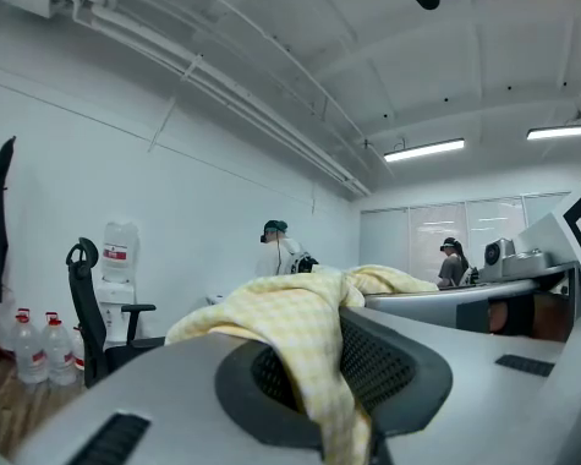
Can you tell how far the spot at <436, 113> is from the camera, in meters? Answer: 1.876 m
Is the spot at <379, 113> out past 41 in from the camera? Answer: yes
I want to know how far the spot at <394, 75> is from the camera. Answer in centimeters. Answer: 169.5 cm
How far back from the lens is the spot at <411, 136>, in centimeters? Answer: 257.1 cm
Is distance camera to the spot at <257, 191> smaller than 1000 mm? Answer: no
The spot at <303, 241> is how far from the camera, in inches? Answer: 110.5 in
